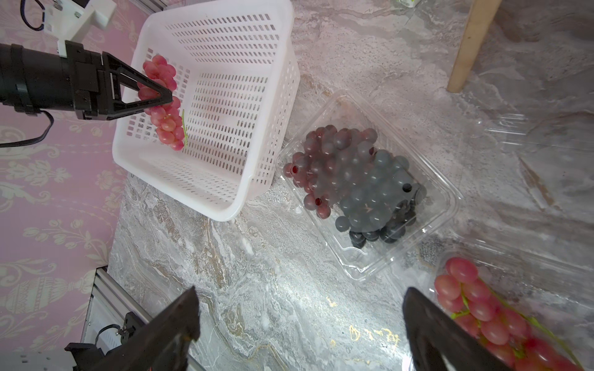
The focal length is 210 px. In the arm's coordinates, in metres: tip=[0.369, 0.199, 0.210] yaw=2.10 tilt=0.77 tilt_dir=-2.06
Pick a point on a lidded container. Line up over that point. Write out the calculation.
Lidded container: pixel (363, 266)
Spot straight below the gripper: (367, 249)
Gap right in the picture ≈ -0.007 m
Gap up in the picture ≈ -0.022 m
Picture right, in the arm's axes = (cos(yaw), sin(yaw)) = (cos(2.10), sin(2.10)) = (-0.505, 0.863)
Picture up, in the arm's axes = (-sin(yaw), cos(yaw)) = (-0.863, -0.505)
Move = gap right × picture right + gap up × picture up = -0.007 × (-0.505, 0.863) + (-0.022) × (-0.863, -0.505) = (0.023, 0.005) m
Goal = tip + move = (0.369, 0.199) + (0.023, 0.005) = (0.392, 0.204) m
Distance to move = √(0.023² + 0.005²) = 0.024 m
Lined up before the move (within 0.02 m)? 0.024 ≥ 0.02, so no
